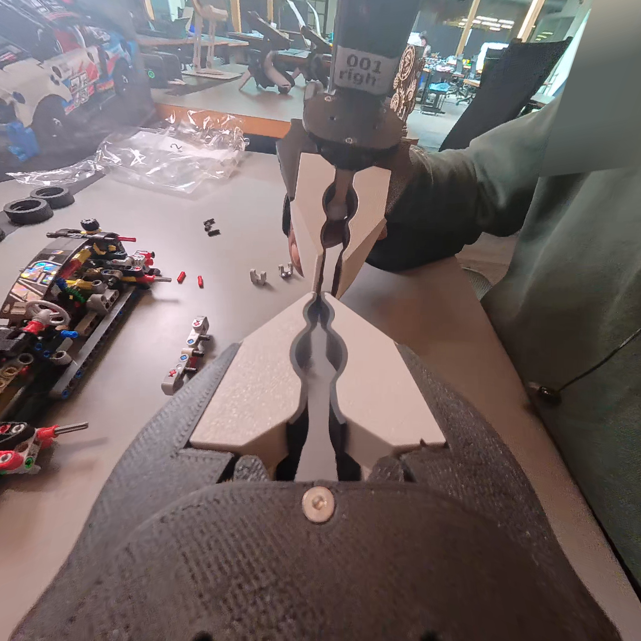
In this image, the depth of the part-built lego car at pixel column 69, row 294 is roughly 0.222 meters.
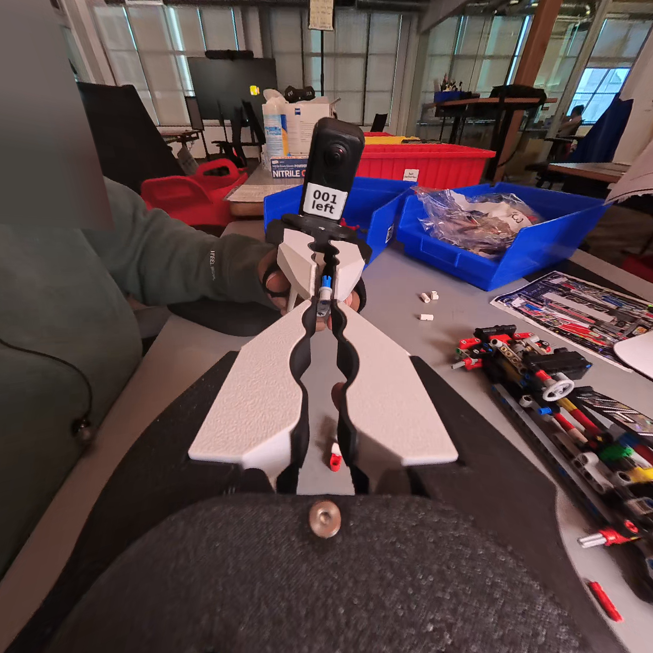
In this image, the depth of the instruction booklet at pixel column 572, row 311 is roughly 0.384 meters.
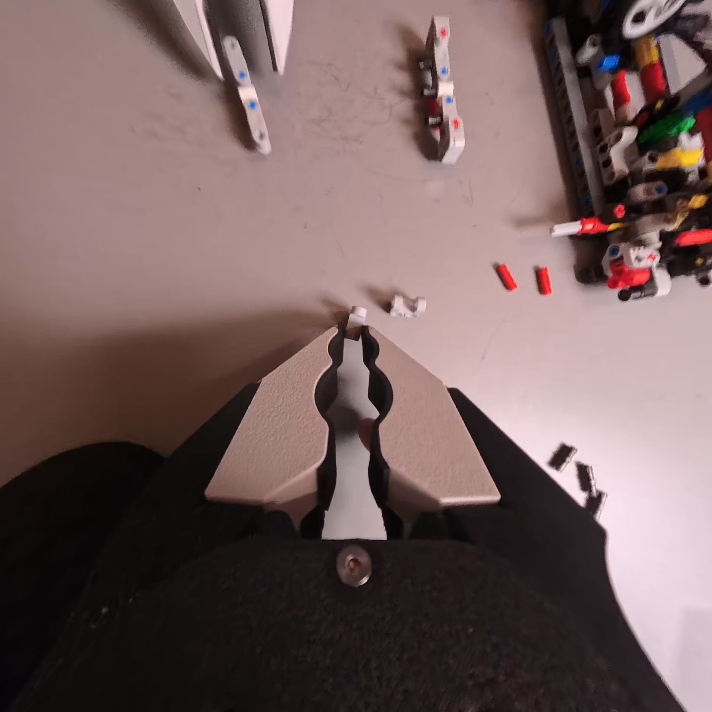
In this image, the depth of the large multicoloured build at pixel column 635, row 154 is roughly 0.160 meters.
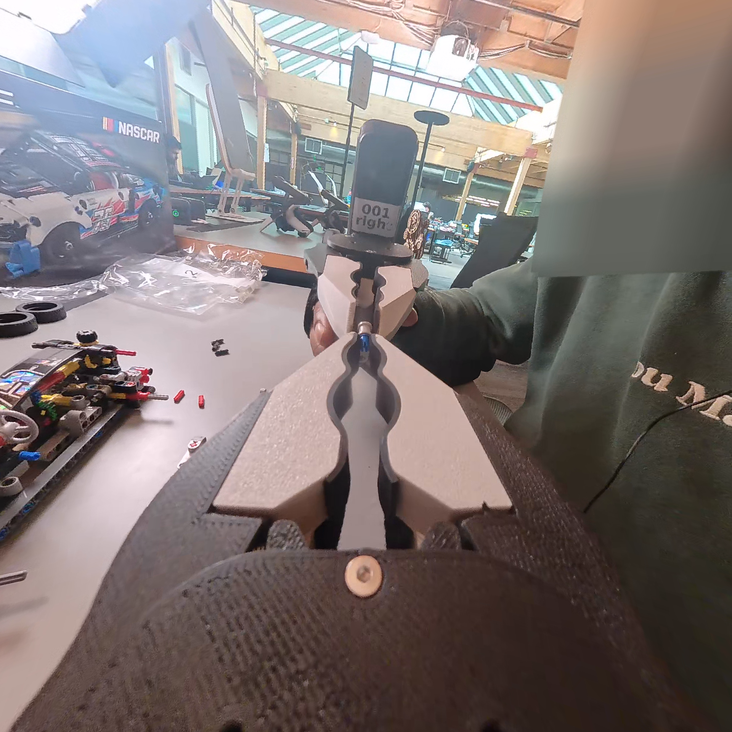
In this image, the depth of the part-built car chassis at pixel column 59, row 396 is roughly 0.234 meters.
